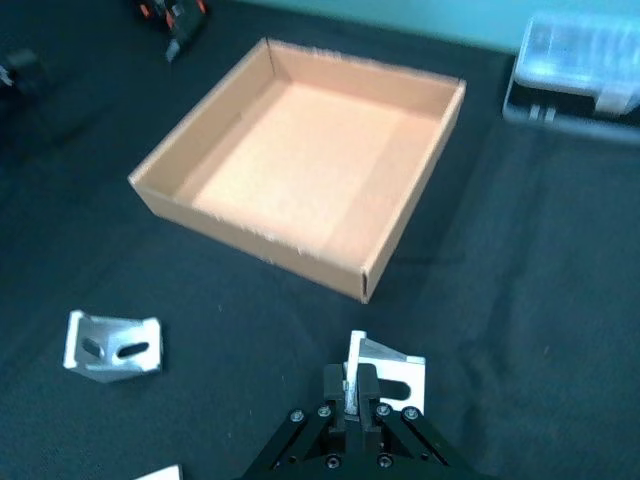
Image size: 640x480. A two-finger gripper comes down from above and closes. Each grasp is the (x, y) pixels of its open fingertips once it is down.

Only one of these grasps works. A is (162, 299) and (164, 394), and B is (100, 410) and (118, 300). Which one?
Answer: B

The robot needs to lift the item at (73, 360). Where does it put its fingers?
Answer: [[116, 410], [117, 297]]

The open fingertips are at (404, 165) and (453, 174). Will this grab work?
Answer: Yes

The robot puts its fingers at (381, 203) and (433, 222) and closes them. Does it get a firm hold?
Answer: Yes

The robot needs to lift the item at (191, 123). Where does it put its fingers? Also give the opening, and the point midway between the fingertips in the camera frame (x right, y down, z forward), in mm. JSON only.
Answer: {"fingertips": [[215, 265], [257, 222]], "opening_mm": 46, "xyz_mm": [-61, 2, 296]}

